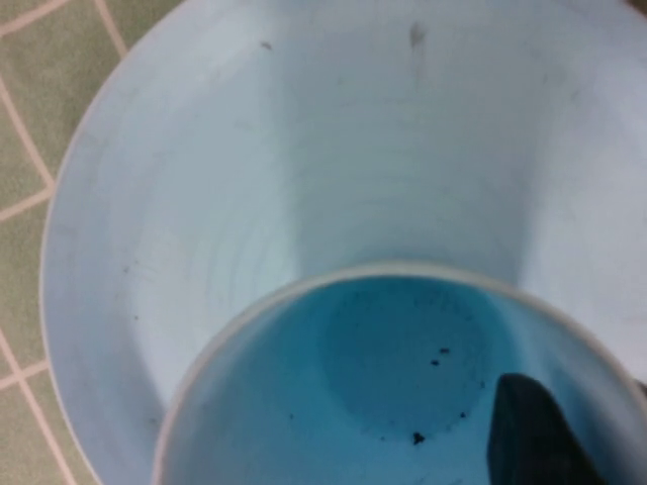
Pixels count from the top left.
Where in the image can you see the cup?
[384, 375]
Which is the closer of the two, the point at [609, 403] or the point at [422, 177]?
The point at [609, 403].
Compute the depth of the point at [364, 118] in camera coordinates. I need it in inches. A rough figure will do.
6 inches.
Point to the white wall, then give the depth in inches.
White wall not visible.
